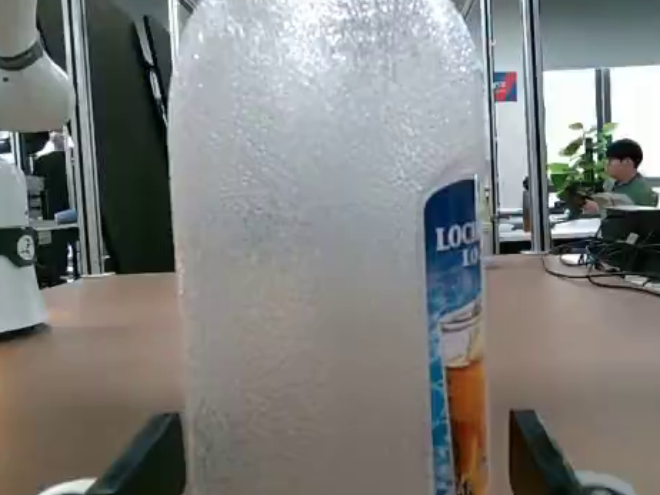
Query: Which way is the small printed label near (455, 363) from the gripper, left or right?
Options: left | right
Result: right
